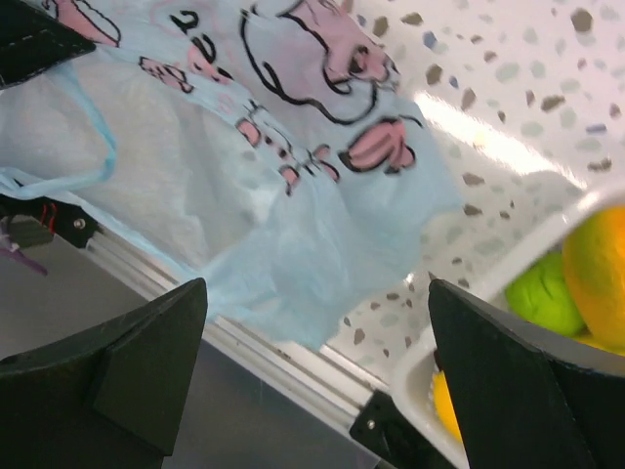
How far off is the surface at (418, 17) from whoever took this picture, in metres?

~0.366 metres

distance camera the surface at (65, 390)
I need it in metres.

~0.067 metres

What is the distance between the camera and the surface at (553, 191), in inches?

~14.4 inches

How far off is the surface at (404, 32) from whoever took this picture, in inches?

~14.6 inches

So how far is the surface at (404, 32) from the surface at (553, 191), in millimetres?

~210 millimetres

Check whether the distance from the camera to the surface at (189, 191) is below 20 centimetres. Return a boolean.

false

